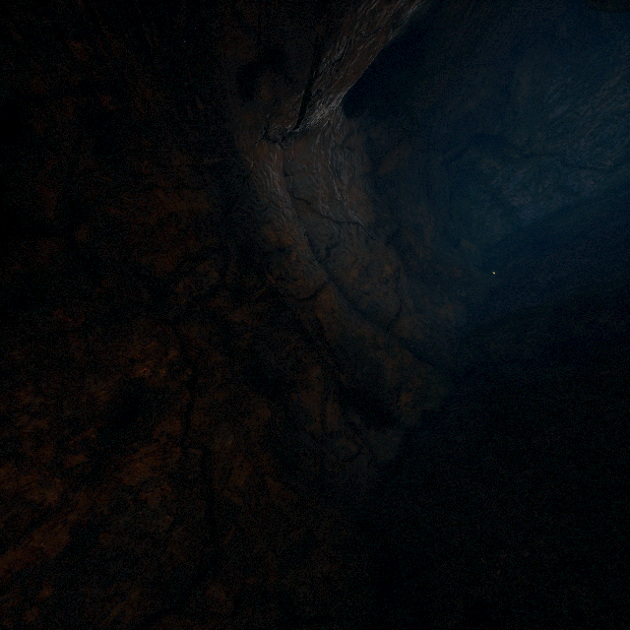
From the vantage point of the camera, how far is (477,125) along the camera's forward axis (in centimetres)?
920

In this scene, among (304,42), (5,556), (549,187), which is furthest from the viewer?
(549,187)

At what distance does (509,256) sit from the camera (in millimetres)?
9062

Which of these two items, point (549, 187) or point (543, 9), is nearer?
point (543, 9)

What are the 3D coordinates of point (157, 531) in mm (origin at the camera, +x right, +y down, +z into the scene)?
(-1293, 1779, 2594)

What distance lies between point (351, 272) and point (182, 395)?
371 cm

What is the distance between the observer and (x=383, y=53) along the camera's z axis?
5.28 meters

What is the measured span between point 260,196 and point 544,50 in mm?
9173

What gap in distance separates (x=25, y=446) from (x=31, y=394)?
0.40 meters

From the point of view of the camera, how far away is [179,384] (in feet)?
10.0

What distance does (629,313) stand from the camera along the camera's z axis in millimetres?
3615

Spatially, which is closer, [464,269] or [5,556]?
[5,556]

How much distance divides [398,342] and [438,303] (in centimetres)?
217

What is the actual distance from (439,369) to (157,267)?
427cm

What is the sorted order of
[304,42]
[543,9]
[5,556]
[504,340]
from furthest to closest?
[543,9]
[504,340]
[304,42]
[5,556]

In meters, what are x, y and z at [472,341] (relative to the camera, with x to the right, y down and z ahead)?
(2.63, 0.43, 5.25)

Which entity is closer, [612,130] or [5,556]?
[5,556]

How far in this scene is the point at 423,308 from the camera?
663cm

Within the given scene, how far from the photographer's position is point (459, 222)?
418 inches

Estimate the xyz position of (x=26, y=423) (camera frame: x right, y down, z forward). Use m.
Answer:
(-2.15, 0.81, 2.34)

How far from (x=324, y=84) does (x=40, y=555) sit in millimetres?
5538

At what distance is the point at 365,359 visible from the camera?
16.2 feet

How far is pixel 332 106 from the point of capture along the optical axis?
4812 mm
